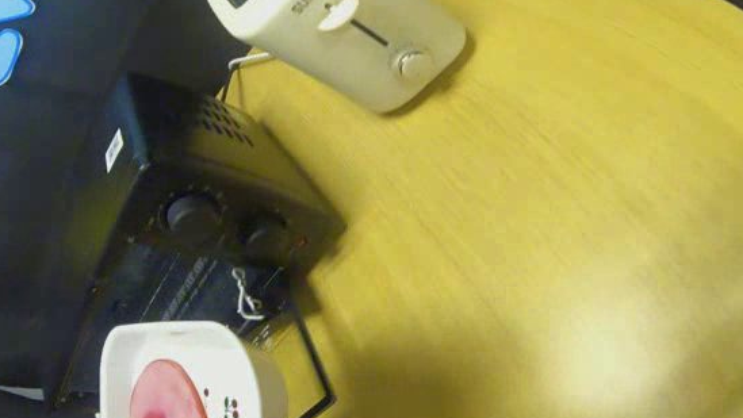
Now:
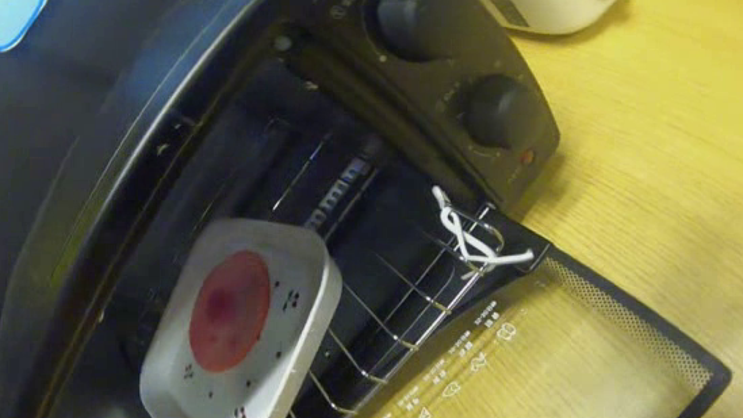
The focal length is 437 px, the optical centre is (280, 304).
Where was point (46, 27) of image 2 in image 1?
[29, 62]
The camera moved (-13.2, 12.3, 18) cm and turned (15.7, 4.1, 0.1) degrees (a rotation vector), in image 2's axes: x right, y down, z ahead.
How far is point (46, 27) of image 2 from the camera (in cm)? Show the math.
In image 1: (29, 62)
Lens distortion: too large to triangulate
Estimated depth ≈ 39.0 cm
